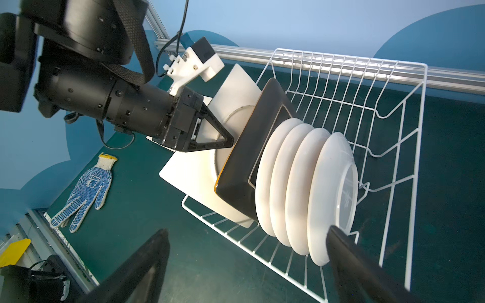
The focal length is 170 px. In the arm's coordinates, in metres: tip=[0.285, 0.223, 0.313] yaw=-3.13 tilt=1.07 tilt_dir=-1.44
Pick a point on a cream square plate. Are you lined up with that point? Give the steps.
Cream square plate: pixel (189, 178)
Spot straight below the gripper: (274, 253)
Error right in the picture: about -0.099 m
Error up in the picture: about 0.080 m
Picture right, in the arm's axes = (cos(yaw), sin(yaw)) = (cos(-3.13), sin(-3.13)) = (-1.000, -0.012)
Picture up, in the arm's axes = (-sin(yaw), cos(yaw)) = (0.012, -1.000)
Move = error right * picture right + error up * picture up = -0.099 * (-1.000, -0.012) + 0.080 * (0.012, -1.000) = (0.100, -0.079) m
New position = tip + move = (0.285, 0.223) + (0.100, -0.079) = (0.385, 0.144) m
Length of the move = sqrt(0.100^2 + (-0.079)^2) = 0.127 m
Lined up (within 0.02 m)? 0.127 >= 0.02, so no
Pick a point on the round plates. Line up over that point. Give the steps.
Round plates: pixel (302, 183)
Spot straight below the gripper: (274, 253)
Error right in the picture: about 0.054 m
Error up in the picture: about 0.066 m
Picture right, in the arm's axes = (cos(yaw), sin(yaw)) = (cos(-3.13), sin(-3.13)) = (-1.000, -0.012)
Picture up, in the arm's axes = (-sin(yaw), cos(yaw)) = (0.012, -1.000)
Move = error right * picture right + error up * picture up = 0.054 * (-1.000, -0.012) + 0.066 * (0.012, -1.000) = (-0.053, -0.067) m
New position = tip + move = (0.285, 0.223) + (-0.053, -0.067) = (0.232, 0.156) m
Length of the move = sqrt((-0.053)^2 + (-0.067)^2) = 0.085 m
Lined up before moving (within 0.02 m)? 0.085 >= 0.02, so no
